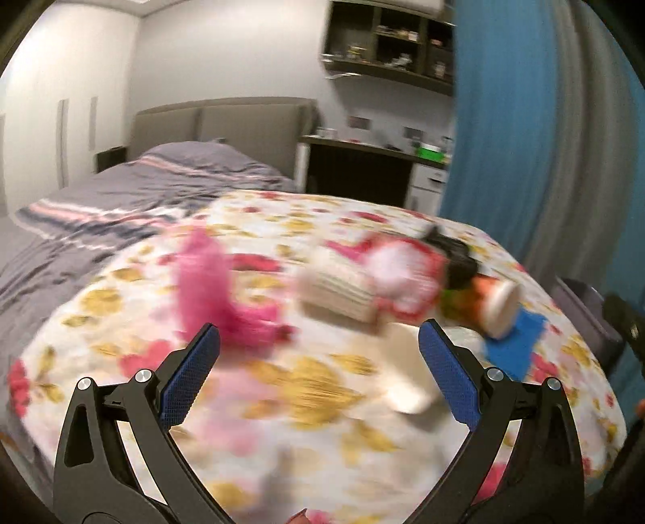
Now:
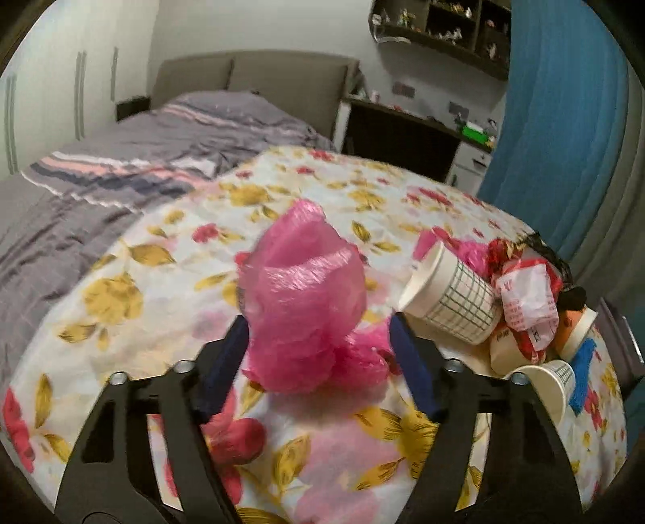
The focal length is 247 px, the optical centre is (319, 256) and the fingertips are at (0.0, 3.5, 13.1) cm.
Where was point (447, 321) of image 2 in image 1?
[336, 304]
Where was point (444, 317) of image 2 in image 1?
[332, 301]
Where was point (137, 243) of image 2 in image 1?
[119, 268]
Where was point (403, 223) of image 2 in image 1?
[325, 240]
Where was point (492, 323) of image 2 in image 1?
[370, 299]
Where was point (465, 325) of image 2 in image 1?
[351, 305]
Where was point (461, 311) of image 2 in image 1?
[340, 292]
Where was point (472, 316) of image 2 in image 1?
[351, 296]
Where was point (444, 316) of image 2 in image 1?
[332, 300]
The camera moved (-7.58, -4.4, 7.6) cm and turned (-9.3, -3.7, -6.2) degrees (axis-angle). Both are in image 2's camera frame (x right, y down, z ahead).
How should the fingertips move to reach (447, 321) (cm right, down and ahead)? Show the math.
Same point in image 1: (336, 304)
Lens distortion: too large to triangulate
Estimated depth ≈ 17.5 cm
Right of the camera ≈ 10.3 cm
Down from the camera ≈ 5.2 cm
Offset = (right, down, depth) − fingertips = (10.3, 5.2, 17.5) − (0.0, 3.5, 13.1) = (10.3, 1.7, 4.4) cm
Is that point where the fingertips would close? no
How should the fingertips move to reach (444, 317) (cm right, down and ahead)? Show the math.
Same point in image 1: (332, 301)
Lens distortion: too large to triangulate
Estimated depth ≈ 17.5 cm
Right of the camera ≈ 10.0 cm
Down from the camera ≈ 4.8 cm
Offset = (right, down, depth) − fingertips = (10.0, 4.8, 17.5) − (0.0, 3.5, 13.1) = (10.0, 1.3, 4.4) cm
Is that point where the fingertips would close? no
